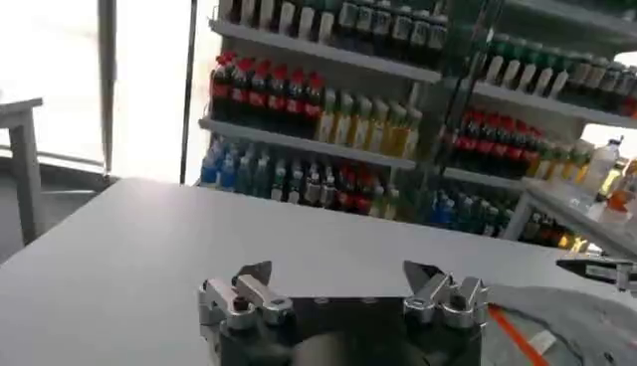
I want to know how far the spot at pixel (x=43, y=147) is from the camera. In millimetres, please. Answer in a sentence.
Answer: The z-distance from the camera to the spot at pixel (x=43, y=147) is 1945 millimetres.
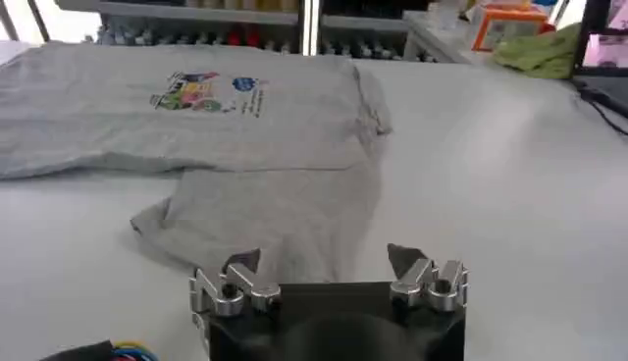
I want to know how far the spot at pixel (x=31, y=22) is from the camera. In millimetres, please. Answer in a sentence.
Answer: The z-distance from the camera to the spot at pixel (x=31, y=22) is 1799 millimetres.
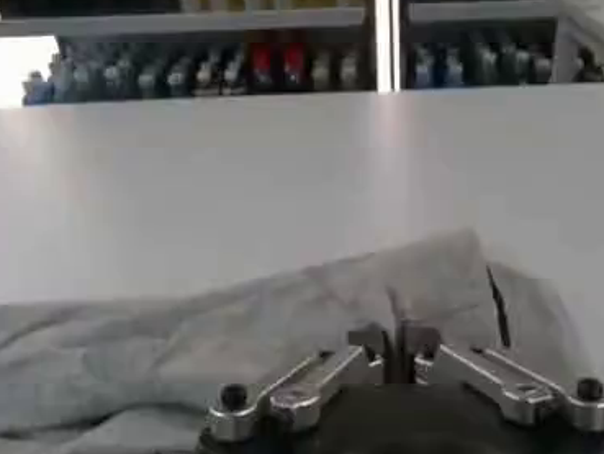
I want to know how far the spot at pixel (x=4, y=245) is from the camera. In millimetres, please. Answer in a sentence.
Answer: The z-distance from the camera to the spot at pixel (x=4, y=245) is 402 millimetres.
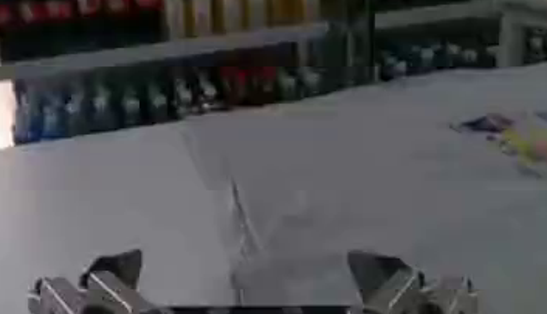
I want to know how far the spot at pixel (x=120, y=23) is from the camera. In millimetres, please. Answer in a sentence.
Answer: The z-distance from the camera to the spot at pixel (x=120, y=23) is 1244 millimetres.
